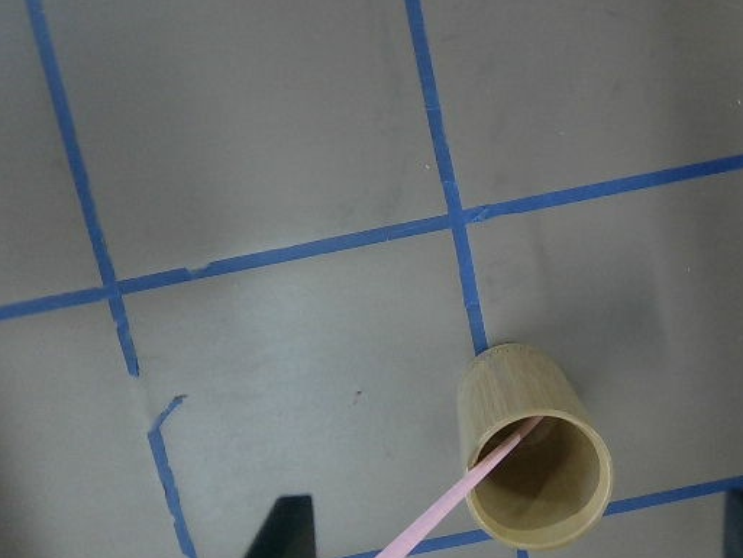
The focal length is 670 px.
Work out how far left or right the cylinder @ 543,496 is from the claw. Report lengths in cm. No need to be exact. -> 4 to the right
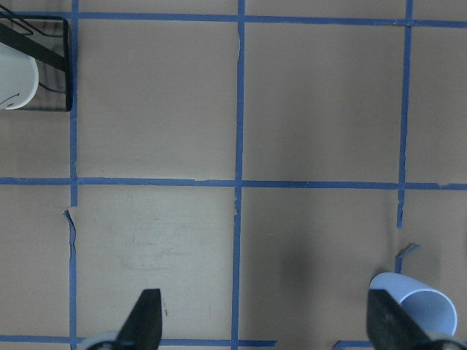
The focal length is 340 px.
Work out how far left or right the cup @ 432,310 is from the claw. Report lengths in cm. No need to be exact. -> 24 to the right
